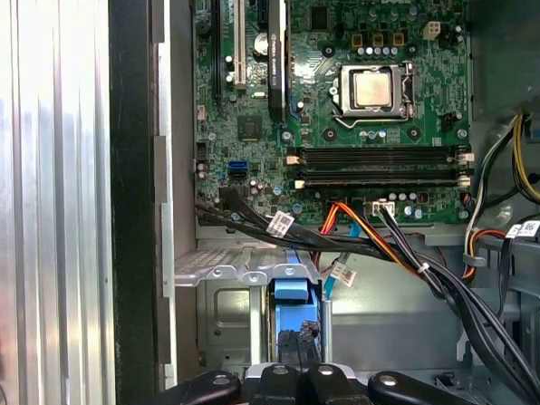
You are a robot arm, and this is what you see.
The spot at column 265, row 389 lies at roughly 10.0 cm from the camera.
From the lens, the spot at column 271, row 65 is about 25.2 cm away.
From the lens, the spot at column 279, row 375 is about 11.0 cm away.
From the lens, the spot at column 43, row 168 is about 34.0 cm away.
